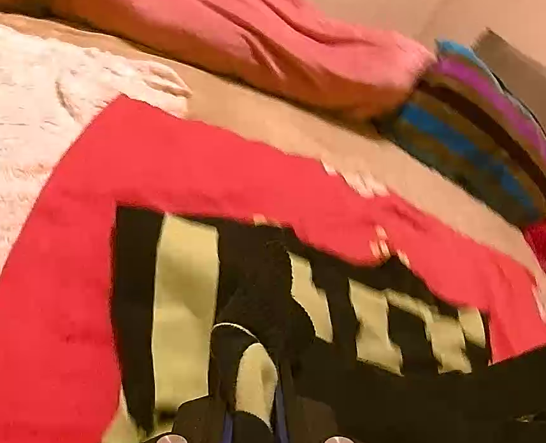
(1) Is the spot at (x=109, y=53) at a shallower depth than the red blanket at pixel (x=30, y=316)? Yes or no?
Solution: no
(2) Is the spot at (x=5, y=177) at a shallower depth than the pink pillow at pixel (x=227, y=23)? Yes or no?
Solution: yes
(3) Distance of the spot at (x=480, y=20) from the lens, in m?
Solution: 2.099
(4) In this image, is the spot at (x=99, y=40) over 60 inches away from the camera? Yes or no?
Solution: no
